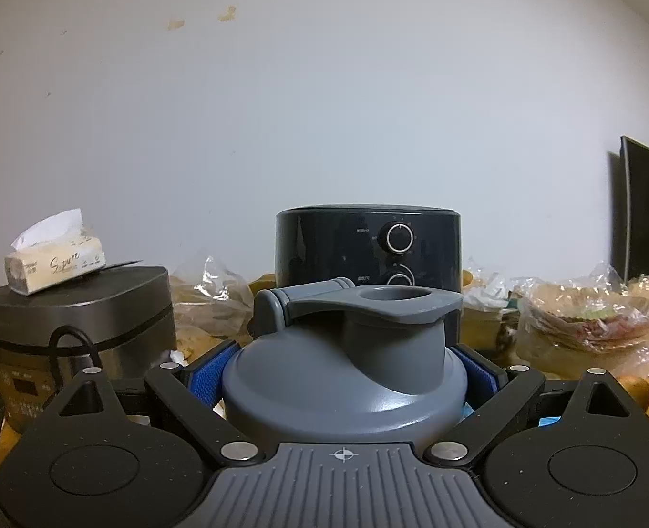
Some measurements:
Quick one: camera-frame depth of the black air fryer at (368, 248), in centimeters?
39.9 cm
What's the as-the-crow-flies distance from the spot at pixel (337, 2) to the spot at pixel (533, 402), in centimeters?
102.4 cm
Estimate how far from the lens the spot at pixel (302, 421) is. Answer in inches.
3.5 in
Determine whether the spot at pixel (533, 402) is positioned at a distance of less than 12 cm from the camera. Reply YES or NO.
YES
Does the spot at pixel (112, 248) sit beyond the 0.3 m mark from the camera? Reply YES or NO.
YES
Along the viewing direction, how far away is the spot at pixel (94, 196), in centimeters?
72.5 cm
